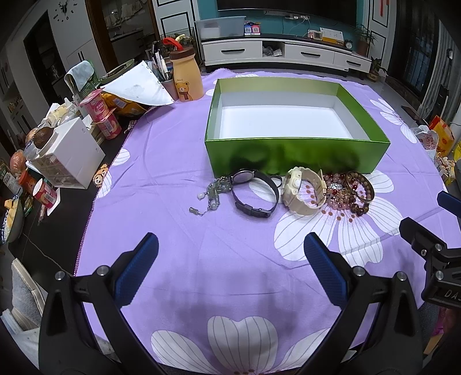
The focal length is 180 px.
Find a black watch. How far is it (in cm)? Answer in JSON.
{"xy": [242, 176], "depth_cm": 23.7}
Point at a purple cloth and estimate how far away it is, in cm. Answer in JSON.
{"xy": [231, 296], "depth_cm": 16.7}
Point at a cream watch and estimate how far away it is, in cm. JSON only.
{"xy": [300, 173], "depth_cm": 20.4}
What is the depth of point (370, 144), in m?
0.185
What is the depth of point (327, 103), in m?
0.341
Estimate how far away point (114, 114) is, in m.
0.373
